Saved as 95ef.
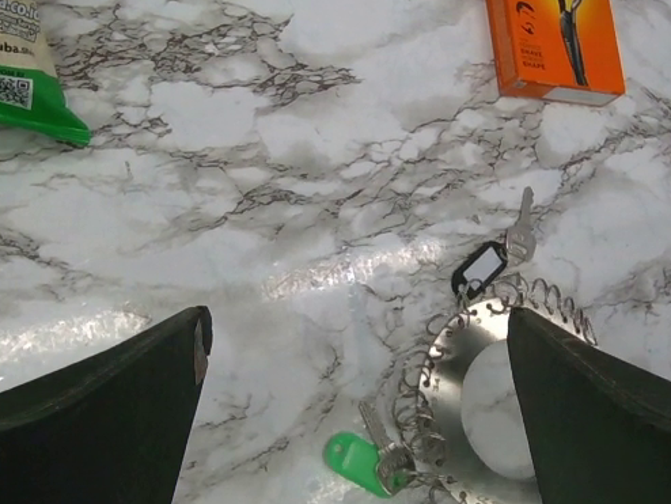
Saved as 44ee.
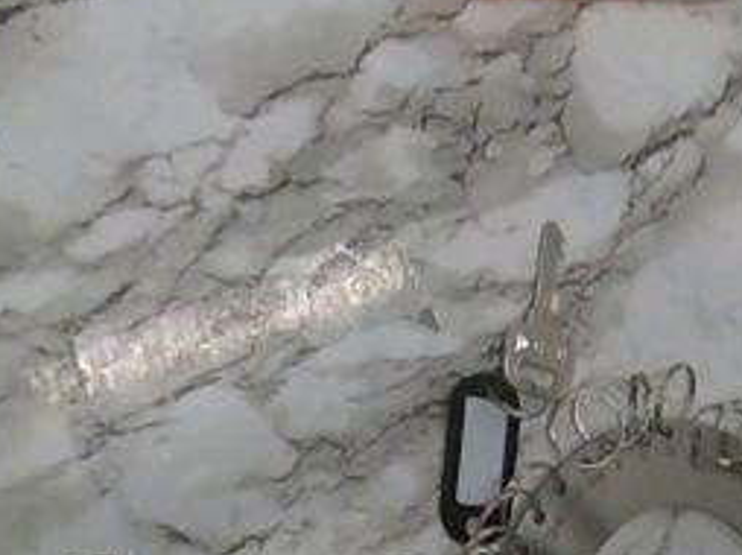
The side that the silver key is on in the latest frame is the right.
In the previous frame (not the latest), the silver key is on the right.
